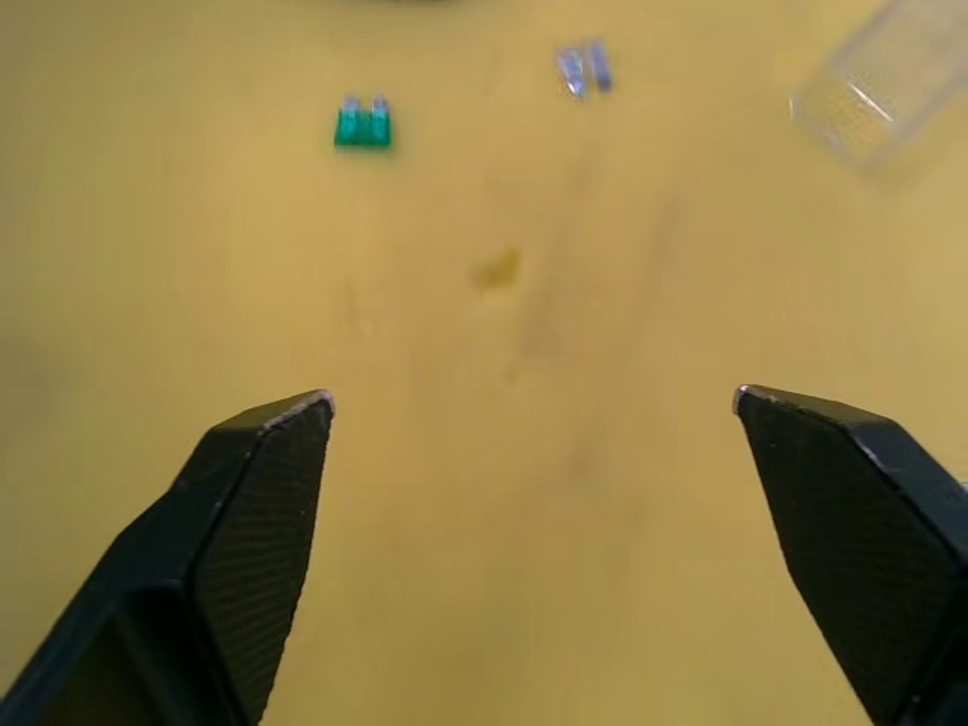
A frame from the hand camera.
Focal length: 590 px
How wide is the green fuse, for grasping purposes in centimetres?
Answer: Around 1.8 cm across.
